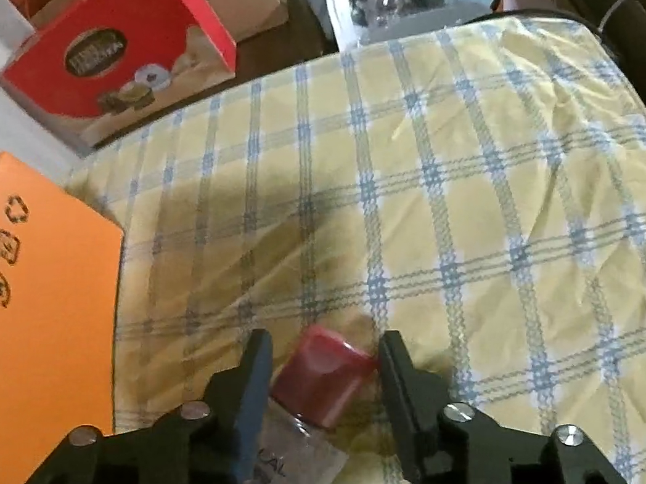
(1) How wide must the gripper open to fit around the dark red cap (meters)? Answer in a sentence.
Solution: The estimated width of the dark red cap is 0.023 m.
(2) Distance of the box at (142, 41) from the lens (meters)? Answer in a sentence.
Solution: The camera is separated from the box at (142, 41) by 0.421 m.
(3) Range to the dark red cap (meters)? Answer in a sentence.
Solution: In camera coordinates, the dark red cap has a depth of 0.111 m.
